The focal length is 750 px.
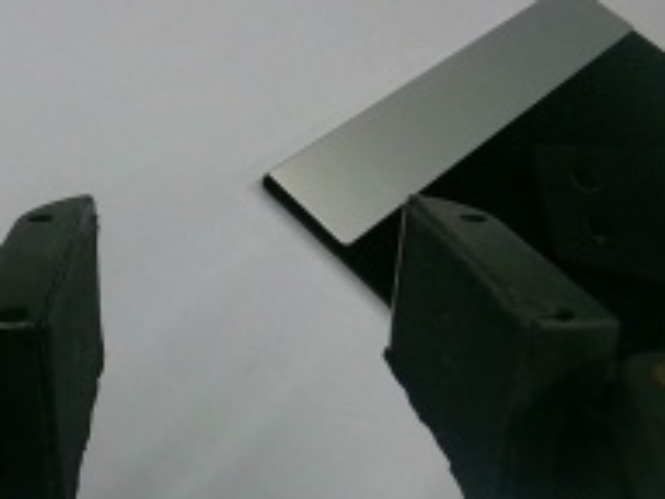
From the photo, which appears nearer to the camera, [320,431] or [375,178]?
[320,431]

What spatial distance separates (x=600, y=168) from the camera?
0.235 metres

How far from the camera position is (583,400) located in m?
0.084

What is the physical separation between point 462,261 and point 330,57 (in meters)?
0.160

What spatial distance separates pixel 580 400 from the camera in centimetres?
8.4

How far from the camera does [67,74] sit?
0.205m

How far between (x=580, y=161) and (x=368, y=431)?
11.0 cm

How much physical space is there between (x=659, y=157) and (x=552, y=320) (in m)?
0.177

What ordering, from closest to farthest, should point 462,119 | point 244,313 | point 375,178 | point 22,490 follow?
1. point 22,490
2. point 244,313
3. point 375,178
4. point 462,119

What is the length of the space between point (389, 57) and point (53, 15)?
0.106 m

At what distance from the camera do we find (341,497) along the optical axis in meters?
0.161

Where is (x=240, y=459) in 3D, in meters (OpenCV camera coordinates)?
(-0.020, 0.045, 0.158)

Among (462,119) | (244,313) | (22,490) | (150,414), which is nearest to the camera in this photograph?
(22,490)

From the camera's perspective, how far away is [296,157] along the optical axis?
21.2 centimetres

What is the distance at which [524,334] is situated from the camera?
82mm

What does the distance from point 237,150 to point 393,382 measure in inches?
2.99

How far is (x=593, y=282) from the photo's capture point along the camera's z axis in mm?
216

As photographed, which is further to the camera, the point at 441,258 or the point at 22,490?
the point at 441,258

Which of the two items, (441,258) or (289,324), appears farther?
(289,324)

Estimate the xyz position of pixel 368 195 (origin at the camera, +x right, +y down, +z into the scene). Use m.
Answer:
(0.009, -0.015, 0.213)

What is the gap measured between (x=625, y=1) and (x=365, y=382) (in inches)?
8.21

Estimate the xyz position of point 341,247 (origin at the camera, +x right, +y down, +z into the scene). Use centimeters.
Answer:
(0.1, 0.0, 19.9)

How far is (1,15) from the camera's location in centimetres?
21.0
